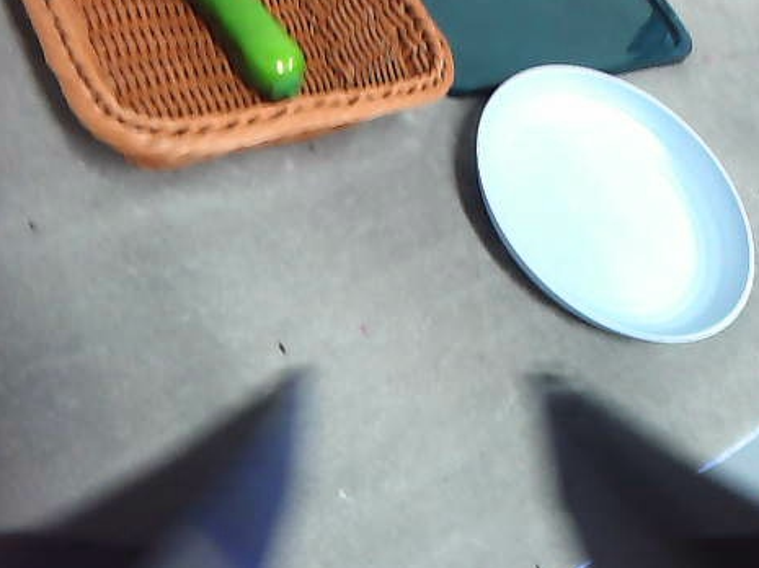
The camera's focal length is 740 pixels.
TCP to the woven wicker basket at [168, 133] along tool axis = 198 millimeters
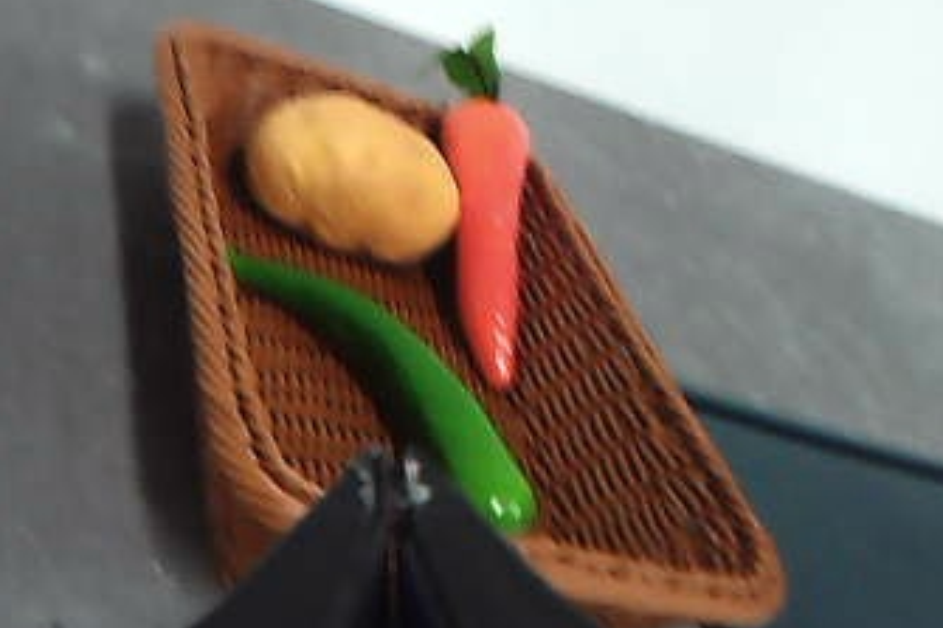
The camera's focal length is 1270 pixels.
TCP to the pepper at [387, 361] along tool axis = 299 millimeters
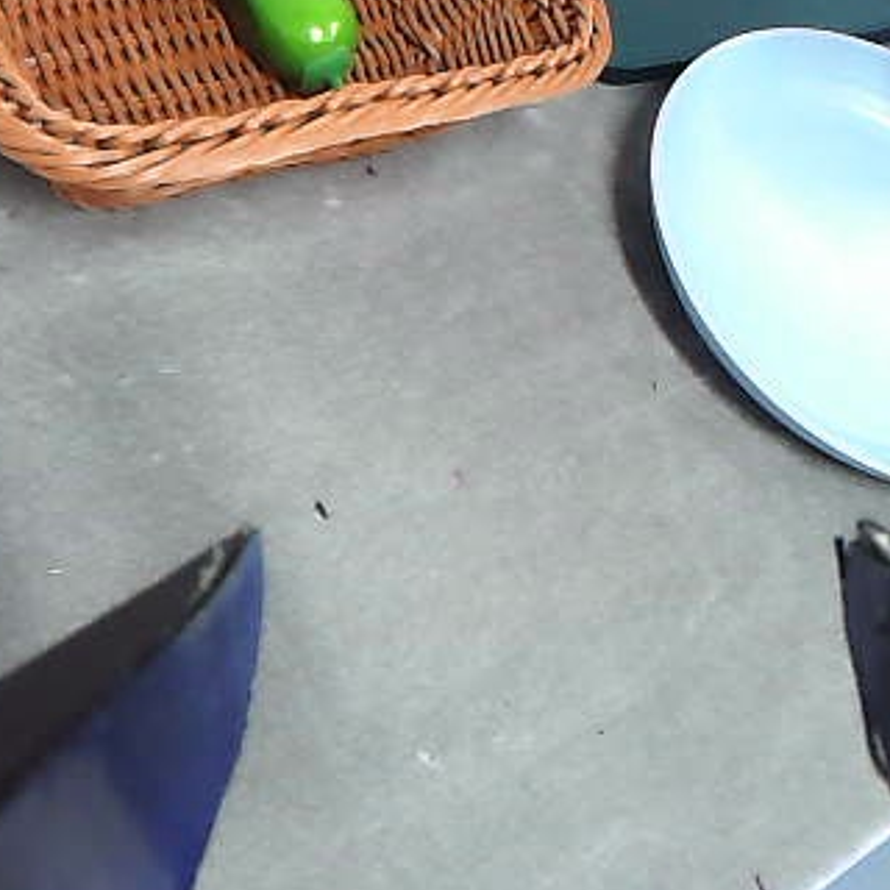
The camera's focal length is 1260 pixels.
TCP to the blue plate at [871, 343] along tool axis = 324 millimeters
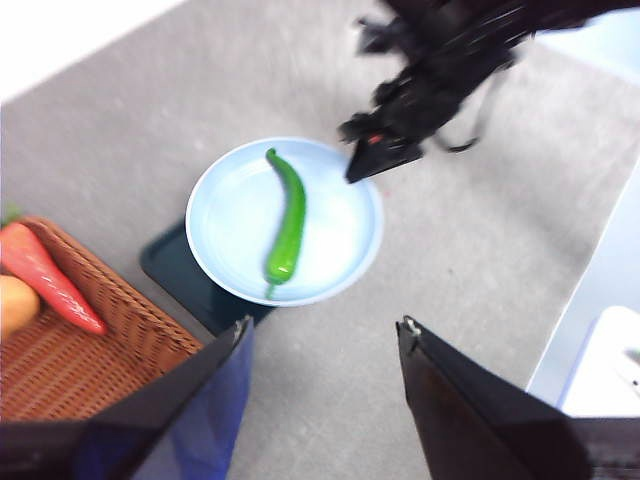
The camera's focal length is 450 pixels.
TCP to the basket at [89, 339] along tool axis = 291 millimeters
